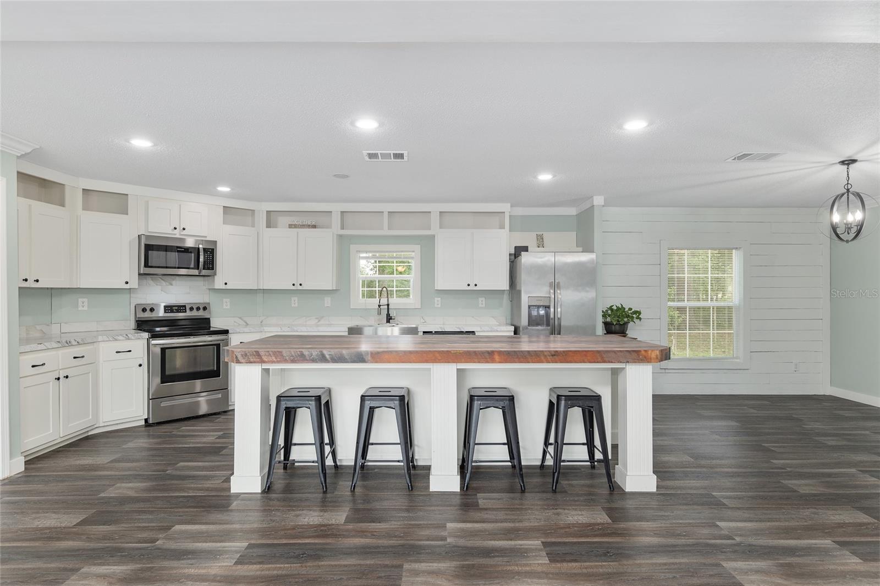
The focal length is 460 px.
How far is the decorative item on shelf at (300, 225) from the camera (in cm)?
587.0
